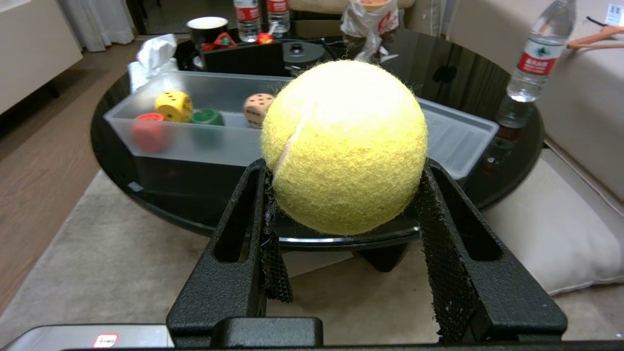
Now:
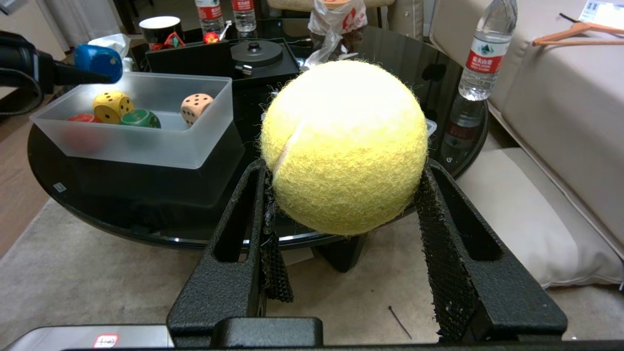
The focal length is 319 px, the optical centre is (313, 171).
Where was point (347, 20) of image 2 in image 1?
[382, 22]
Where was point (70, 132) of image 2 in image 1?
[144, 131]
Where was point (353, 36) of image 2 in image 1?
[386, 38]
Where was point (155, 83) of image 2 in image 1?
[211, 82]
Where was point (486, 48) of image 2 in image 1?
[543, 50]
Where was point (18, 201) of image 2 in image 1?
[48, 201]
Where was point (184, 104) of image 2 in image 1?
[248, 104]
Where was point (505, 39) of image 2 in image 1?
[559, 42]
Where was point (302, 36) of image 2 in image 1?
[337, 38]
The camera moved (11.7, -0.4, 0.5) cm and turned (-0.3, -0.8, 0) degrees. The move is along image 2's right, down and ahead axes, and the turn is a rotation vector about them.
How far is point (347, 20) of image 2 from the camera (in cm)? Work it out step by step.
Same point in image 1: (382, 22)
Lens distortion: small
With the camera's turn undone = (382, 22) rotated by (0.3, 0.8, 0) degrees = (387, 19)
Parallax in x = 387 − 347 = 40 px
Pixels from centre = 387 − 313 = 74 px
Depth = (focal length × move right − pixels from centre × move ahead) / parallax = (319 × 11.7 − 74 × 0.5) / 40 = (3732.3 − 37) / 40 = 3695.3 / 40 = 92.4 cm
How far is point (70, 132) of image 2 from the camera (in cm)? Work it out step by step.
Same point in image 1: (144, 131)
Lens distortion: small
With the camera's turn undone = (144, 131) rotated by (0.3, 0.8, 0) degrees = (150, 130)
Parallax in x = 150 − 70 = 80 px
Pixels from centre = 150 − 313 = -163 px
Depth = (focal length × move right − pixels from centre × move ahead) / parallax = (319 × 11.7 − (-163) × 0.5) / 80 = (3732.3 − (-81.5)) / 80 = 3813.8 / 80 = 47.7 cm
